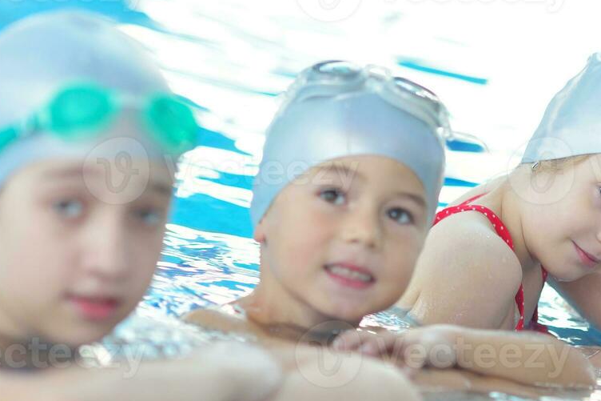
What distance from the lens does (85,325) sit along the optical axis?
2497 mm

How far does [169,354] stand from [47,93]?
2.52 ft

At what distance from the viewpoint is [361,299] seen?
3072 mm

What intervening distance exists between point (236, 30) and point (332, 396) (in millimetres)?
6253

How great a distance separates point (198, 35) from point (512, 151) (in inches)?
93.6

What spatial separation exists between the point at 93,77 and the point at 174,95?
0.59 ft

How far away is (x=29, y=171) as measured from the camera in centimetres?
245

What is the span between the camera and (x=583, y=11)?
39.9ft

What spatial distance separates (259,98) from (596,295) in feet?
10.3

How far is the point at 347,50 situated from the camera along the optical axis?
8783 mm

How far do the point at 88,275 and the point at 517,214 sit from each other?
177cm

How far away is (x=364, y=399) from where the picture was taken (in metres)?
2.55

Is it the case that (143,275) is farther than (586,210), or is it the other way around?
(586,210)

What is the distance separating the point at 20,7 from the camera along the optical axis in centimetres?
804

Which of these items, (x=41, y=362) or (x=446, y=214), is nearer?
(x=41, y=362)

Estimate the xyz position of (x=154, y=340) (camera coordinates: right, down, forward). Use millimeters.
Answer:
(-347, 334, 3027)

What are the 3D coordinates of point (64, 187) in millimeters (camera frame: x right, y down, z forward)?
(-448, -24, 2418)

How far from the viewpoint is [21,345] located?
2.61m

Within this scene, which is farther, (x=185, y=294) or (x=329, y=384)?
(x=185, y=294)

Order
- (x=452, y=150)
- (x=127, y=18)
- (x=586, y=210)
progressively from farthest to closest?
(x=127, y=18), (x=452, y=150), (x=586, y=210)

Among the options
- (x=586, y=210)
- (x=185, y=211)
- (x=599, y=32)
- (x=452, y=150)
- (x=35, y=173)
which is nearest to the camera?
(x=35, y=173)

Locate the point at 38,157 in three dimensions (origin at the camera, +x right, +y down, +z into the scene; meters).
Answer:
(-0.50, -0.08, 2.43)

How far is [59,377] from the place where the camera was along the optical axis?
217cm
